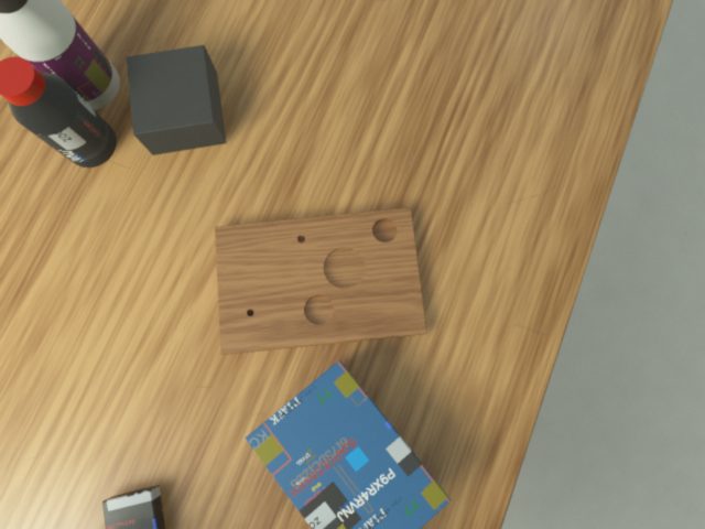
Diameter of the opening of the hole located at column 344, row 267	3.4 cm
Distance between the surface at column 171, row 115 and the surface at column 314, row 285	18.1 cm
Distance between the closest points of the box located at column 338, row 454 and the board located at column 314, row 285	1.4 cm
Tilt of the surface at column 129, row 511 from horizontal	0°
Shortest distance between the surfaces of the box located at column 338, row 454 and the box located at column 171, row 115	21.6 cm
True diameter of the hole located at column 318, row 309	2.4 cm
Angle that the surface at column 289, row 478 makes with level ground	0°
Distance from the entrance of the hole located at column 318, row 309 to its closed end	0.5 cm
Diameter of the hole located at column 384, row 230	2.1 cm
